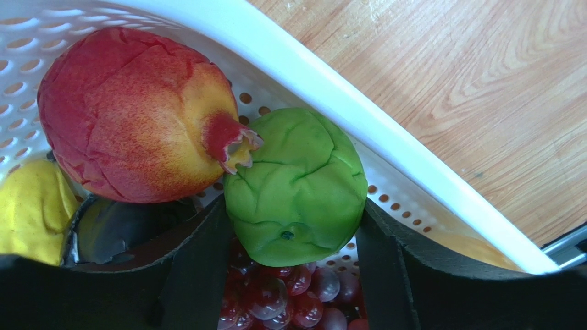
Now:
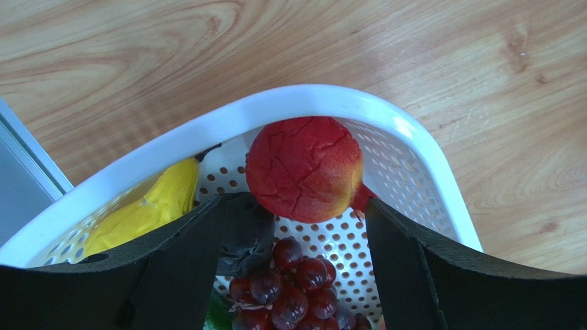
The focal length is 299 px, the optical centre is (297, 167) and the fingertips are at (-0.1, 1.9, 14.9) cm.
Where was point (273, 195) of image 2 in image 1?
[85, 181]
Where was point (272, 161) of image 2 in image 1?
[48, 133]
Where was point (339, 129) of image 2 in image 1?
[134, 41]
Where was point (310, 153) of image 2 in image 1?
[80, 99]
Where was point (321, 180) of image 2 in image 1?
[111, 136]
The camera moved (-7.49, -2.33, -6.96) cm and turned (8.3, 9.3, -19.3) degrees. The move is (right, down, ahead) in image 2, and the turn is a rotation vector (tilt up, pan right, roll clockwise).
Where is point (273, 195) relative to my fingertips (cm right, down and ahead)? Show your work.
Same point in image 1: (85, 181)
Lens distortion: small
Without the rotation = (85, 181) rotated by (-8.3, -9.3, 19.3) degrees = (4, 139)
Disparity in x = 4 - 273 = -269 px
Pixels from centre = 4 - 297 = -293 px
Depth = (focal length * move right - pixels from centre * move ahead) / disparity = (299 * (-7.49) - (-293) * (-6.96)) / (-269) = (-2239.51 - 2039.28) / (-269) = -4278.79 / (-269) = 15.9 cm
Right of the camera = (x - centre x) * depth / focal length = (273 - 297) * 15.9 / 299 = -1.3 cm
Down from the camera = (y - centre y) * depth / focal length = (195 - 167) * 15.9 / 299 = 1.5 cm
From the fingertips = (right, down, depth) - fingertips = (-1.3, 1.5, 15.9) - (-0.1, 1.9, 14.9) = (-1.2, -0.4, 1.0) cm
If I closed now, would that point be between the fingertips? maybe
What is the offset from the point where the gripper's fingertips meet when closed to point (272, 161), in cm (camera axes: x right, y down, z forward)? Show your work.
Same point in image 1: (48, 133)
Lens distortion: small
Without the rotation = (48, 133) rotated by (-8.3, -9.3, 19.3) degrees = (-15, 74)
Disparity in x = -15 - 272 = -287 px
Pixels from centre = -15 - 297 = -312 px
Depth = (focal length * move right - pixels from centre * move ahead) / disparity = (299 * (-7.49) - (-312) * (-6.96)) / (-287) = (-2239.51 - 2171.52) / (-287) = -4411.03 / (-287) = 15.4 cm
Right of the camera = (x - centre x) * depth / focal length = (272 - 297) * 15.4 / 299 = -1.3 cm
Down from the camera = (y - centre y) * depth / focal length = (161 - 167) * 15.4 / 299 = -0.3 cm
From the fingertips = (right, down, depth) - fingertips = (-1.3, -0.3, 15.4) - (-0.1, 1.9, 14.9) = (-1.2, -2.2, 0.5) cm
If I closed now, would that point be between the fingertips? no
